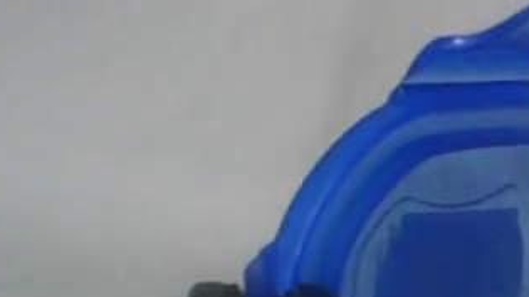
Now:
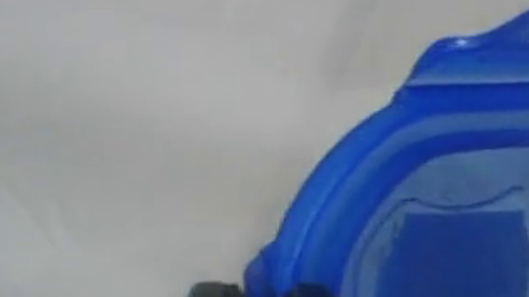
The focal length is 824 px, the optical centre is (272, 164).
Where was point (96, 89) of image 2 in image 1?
[84, 229]
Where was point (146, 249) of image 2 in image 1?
out of view
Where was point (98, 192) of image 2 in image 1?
out of view
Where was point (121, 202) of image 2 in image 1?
out of view
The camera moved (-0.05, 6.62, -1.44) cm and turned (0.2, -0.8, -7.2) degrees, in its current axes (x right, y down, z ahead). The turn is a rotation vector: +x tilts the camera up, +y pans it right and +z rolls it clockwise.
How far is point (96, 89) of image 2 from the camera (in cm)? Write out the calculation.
In image 1: (84, 229)
Lens distortion: small
With the camera's turn undone = (84, 229) rotated by (-0.2, 0.8, 7.2) degrees = (89, 208)
Disparity in y = 208 − 89 = 119 px
Pixels from centre = 208 − 164 = 44 px
Depth = (focal length × move down − pixels from centre × move ahead) ÷ disparity = (824 × 6.62 − 44 × (-1.44)) ÷ 119 = (5454.88 − (-63.36)) ÷ 119 = 5518.24 ÷ 119 = 46.4 cm
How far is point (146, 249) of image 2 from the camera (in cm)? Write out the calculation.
In image 1: out of view, so can't triangulate
Estimated depth ≈ 50.1 cm
